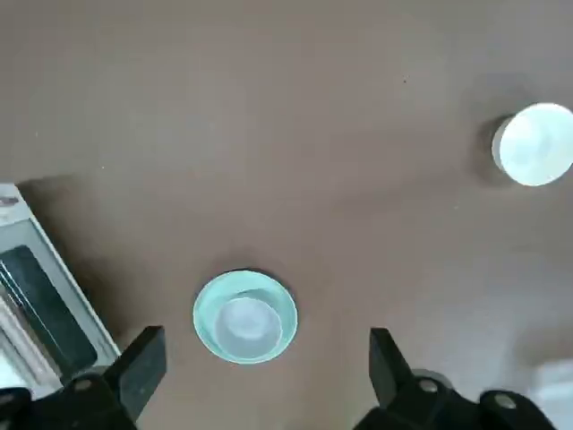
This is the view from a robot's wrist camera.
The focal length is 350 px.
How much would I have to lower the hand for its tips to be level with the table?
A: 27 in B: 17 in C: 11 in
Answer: B
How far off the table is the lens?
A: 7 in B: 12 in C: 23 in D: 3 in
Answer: C
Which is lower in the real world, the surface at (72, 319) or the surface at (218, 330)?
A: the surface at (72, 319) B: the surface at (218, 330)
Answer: B
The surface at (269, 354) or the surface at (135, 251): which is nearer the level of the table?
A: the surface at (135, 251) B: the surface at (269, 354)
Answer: A
